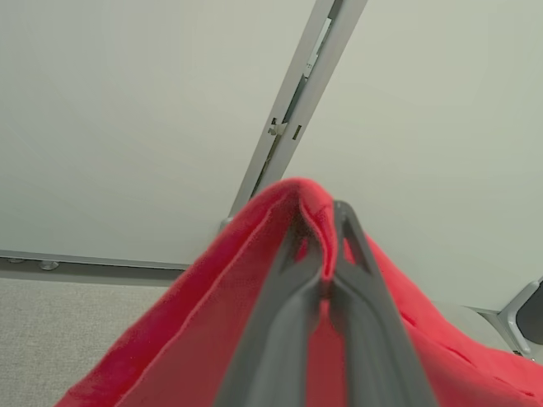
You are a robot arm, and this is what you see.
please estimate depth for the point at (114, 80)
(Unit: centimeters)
Approximately 67.8 cm.

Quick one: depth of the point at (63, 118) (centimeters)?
Approximately 70.1 cm.

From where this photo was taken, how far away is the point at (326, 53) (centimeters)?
Approximately 72.7 cm.

